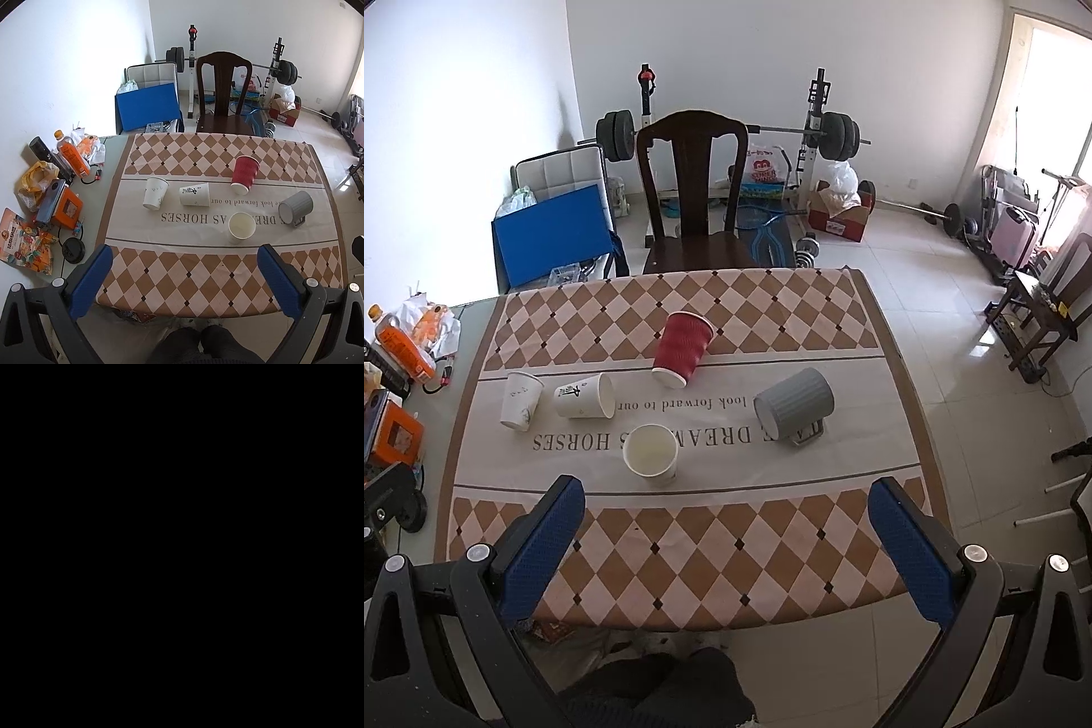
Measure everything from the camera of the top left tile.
Measured end to end, the red ribbed cup at pixel <244, 174> is approximately 13.5 centimeters.
Of the two, the red ribbed cup at pixel <244, 174> and the checked tablecloth at pixel <183, 274>, the farther is the red ribbed cup.
Of the dark wooden chair at pixel <222, 97> and the orange bottle at pixel <70, 153>, the shallower in depth is the orange bottle.
